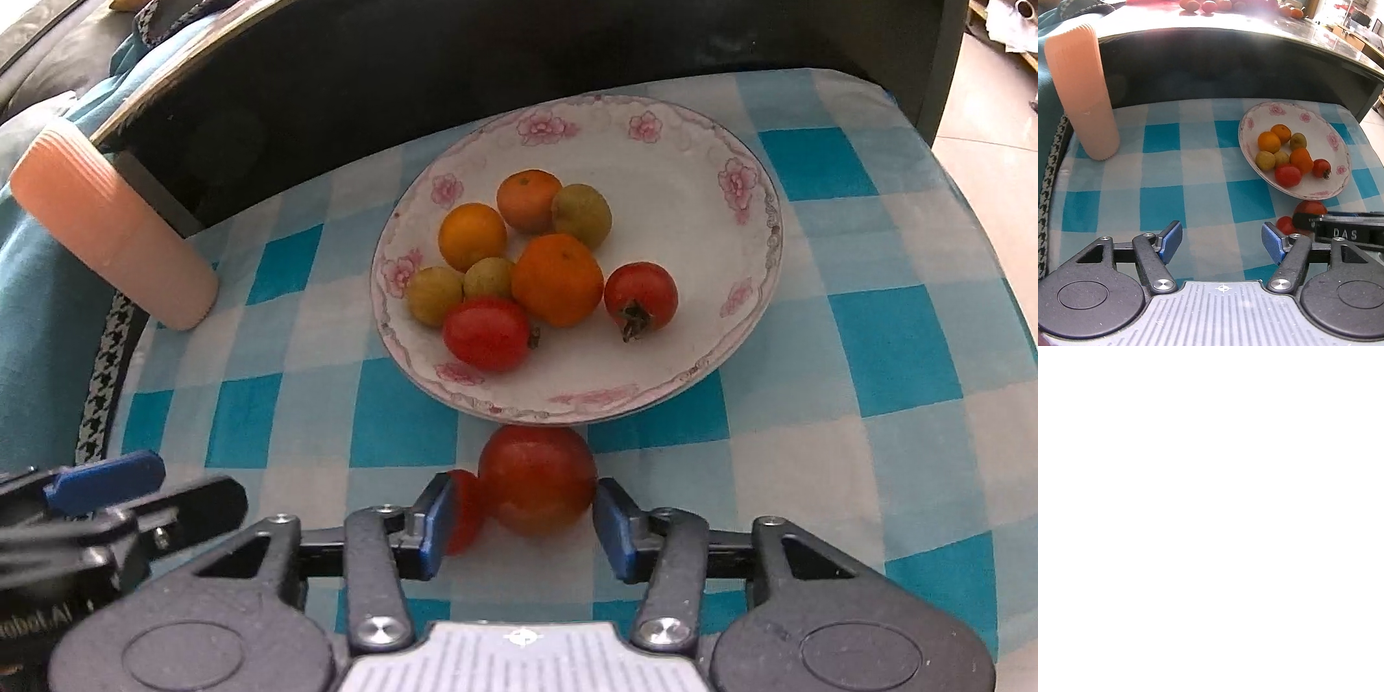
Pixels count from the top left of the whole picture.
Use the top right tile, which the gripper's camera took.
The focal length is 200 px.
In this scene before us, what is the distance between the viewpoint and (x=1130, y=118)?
0.310 m

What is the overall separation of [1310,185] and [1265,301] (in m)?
0.243

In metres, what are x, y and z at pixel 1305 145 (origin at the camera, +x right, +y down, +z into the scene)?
(0.142, -0.044, 0.275)

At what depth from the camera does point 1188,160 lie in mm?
275

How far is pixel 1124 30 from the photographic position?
0.203 metres

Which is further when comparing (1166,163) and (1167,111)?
(1167,111)

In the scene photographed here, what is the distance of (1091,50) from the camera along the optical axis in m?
0.142

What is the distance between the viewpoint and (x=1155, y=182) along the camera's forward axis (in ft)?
0.827

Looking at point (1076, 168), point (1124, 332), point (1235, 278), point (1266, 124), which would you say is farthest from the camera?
point (1266, 124)

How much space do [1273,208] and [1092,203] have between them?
23.6 centimetres

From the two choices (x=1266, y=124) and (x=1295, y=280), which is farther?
(x=1266, y=124)

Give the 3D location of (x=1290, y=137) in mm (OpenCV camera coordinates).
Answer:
(120, -55, 283)

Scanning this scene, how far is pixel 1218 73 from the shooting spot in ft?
0.972

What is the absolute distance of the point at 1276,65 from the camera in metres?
0.286

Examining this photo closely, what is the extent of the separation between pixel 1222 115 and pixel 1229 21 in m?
0.164

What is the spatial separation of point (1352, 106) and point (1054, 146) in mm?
606

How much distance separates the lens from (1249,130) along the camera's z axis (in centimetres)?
28.8
